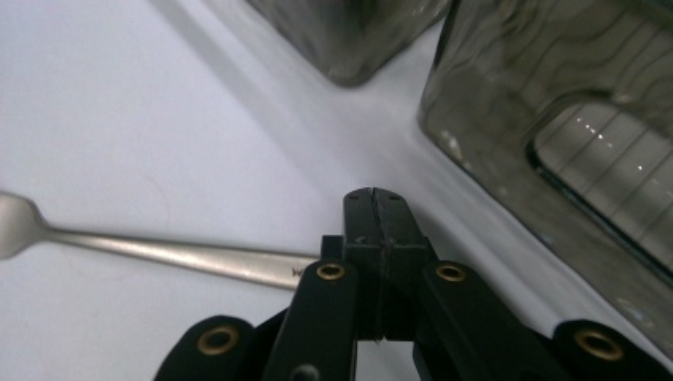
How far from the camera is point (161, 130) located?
130mm

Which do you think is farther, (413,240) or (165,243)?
(165,243)

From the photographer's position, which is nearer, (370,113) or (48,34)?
(370,113)

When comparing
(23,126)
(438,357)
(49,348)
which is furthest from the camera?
(23,126)

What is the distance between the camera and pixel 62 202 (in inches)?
4.90

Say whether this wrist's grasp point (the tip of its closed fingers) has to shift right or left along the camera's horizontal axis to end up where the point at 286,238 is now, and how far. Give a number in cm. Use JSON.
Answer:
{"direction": "left", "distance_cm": 2.5}

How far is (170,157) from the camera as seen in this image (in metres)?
0.126

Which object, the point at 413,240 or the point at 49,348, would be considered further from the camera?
the point at 49,348

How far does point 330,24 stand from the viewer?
0.101 m

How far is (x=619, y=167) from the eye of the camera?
115mm

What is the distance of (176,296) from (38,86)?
4.20 inches

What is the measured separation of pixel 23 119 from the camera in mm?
135

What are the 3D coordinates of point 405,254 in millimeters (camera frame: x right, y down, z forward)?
(15, 14, 75)

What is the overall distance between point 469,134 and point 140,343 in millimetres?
121

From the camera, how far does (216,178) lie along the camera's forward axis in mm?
123

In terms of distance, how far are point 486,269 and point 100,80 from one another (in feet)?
0.530

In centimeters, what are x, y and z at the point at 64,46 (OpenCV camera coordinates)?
(-11.4, -6.1, 14.4)

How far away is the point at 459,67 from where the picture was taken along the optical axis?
84mm

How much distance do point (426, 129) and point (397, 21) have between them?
36 mm

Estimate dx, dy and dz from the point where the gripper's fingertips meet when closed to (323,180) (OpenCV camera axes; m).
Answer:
(-0.013, -0.012, 0.008)

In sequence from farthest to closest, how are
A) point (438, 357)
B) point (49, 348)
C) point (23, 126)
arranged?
point (23, 126) > point (49, 348) > point (438, 357)

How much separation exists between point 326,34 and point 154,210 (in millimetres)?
84

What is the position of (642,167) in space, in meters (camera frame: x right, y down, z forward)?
(0.103, -0.008, 0.114)

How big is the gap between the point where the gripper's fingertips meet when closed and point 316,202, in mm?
17

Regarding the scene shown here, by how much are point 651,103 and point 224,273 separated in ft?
0.370

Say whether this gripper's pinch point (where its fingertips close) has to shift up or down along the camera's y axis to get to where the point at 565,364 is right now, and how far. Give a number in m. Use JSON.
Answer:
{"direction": "down", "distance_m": 0.019}

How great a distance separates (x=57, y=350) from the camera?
11.0 centimetres
